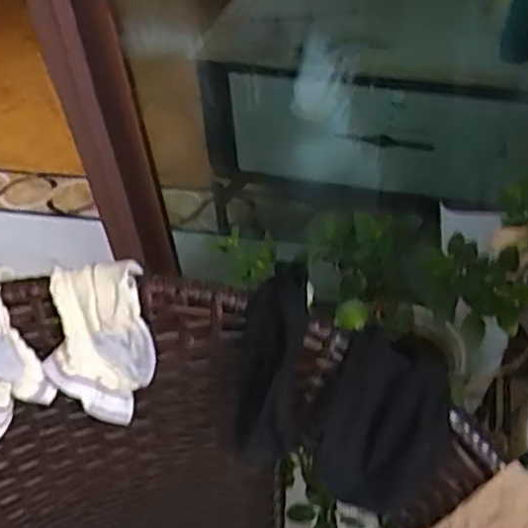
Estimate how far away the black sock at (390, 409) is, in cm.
41.5
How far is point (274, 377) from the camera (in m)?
0.40
